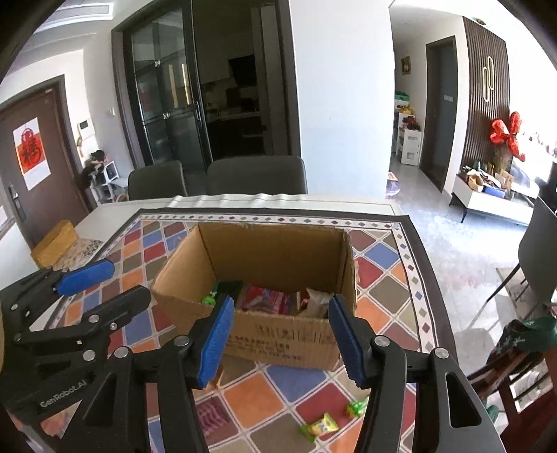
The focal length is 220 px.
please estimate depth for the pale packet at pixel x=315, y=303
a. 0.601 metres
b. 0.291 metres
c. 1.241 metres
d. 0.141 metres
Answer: b
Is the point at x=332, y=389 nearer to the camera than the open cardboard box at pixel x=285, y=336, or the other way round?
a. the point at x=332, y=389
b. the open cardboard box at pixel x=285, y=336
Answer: b
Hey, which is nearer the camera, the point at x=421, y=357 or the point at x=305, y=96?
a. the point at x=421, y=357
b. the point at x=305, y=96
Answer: a
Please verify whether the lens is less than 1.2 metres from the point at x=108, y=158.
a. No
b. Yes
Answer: a
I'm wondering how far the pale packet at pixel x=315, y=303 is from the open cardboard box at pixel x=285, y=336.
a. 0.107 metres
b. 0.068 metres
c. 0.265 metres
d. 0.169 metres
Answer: a
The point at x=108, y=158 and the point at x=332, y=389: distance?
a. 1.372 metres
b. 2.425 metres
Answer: b
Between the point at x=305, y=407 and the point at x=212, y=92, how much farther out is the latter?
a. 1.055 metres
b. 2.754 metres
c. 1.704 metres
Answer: b
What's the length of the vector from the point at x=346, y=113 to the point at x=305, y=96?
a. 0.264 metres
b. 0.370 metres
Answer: a
